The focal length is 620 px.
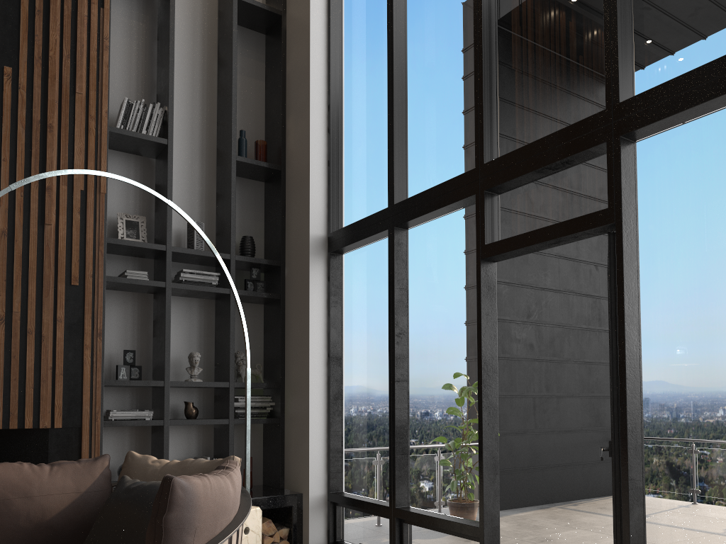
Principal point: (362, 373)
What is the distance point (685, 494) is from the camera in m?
2.62

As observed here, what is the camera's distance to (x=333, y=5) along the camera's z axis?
5.06 meters

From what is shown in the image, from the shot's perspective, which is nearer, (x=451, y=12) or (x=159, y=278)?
(x=451, y=12)

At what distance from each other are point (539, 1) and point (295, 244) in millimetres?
2490

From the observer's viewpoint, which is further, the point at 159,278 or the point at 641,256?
the point at 159,278

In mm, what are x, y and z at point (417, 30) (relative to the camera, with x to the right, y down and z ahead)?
(370, -2339, 4238)

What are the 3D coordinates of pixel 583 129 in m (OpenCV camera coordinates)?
(1.05, -1.16, 2.97)

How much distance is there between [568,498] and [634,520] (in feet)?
15.9

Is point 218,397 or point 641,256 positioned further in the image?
point 218,397

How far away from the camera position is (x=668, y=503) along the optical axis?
2676mm

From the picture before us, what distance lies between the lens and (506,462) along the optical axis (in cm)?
681

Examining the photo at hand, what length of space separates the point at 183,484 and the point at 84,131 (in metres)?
3.05

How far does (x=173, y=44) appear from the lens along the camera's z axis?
477 centimetres

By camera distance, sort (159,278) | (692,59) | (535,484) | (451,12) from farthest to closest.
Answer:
(535,484) → (159,278) → (451,12) → (692,59)

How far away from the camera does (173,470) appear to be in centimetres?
326

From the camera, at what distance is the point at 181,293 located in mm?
4916

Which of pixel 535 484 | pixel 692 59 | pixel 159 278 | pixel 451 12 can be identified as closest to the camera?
pixel 692 59

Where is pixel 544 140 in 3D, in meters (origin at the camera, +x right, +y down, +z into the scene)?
(0.93, -1.18, 3.16)

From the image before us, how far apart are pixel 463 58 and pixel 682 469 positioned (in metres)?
2.75

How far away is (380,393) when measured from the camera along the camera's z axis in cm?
449

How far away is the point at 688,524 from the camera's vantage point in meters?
2.60

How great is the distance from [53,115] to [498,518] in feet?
12.6

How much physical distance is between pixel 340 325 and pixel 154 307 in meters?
1.48
